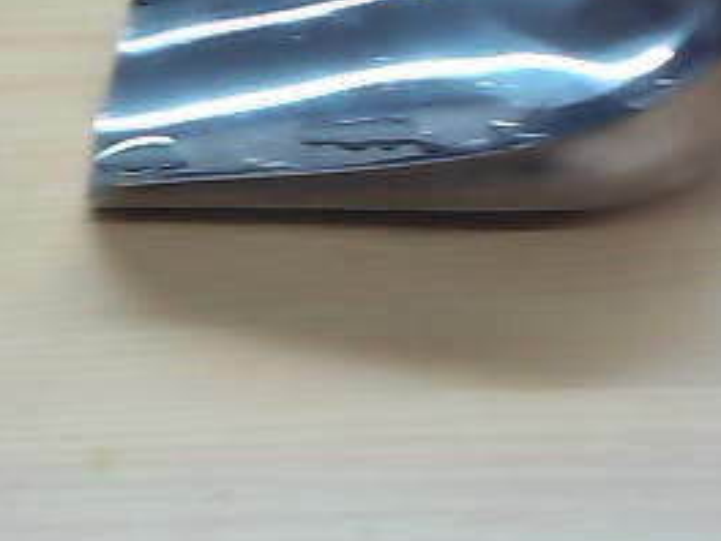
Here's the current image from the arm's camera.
Tell me the distance between the camera and the point at (525, 102). Give it in metres.
Answer:
0.295
For this photo, is the point at (64, 217) or the point at (296, 534) closer to the camera?
Answer:
point at (296, 534)
In this photo, does the point at (20, 225) lie less than 0.2 meters from the point the shot was taken from? (yes/no)
Answer:
No
Report the depth value at the shiny metal scoop at (487, 34). Give it in metres.
Answer:
0.309
The point at (487, 419) is how far from the shiny metal scoop at (487, 34), in metres?
Answer:
0.106
Is the point at (487, 419) more distant from the camera than 0.6 meters? (yes/no)
Answer:
No
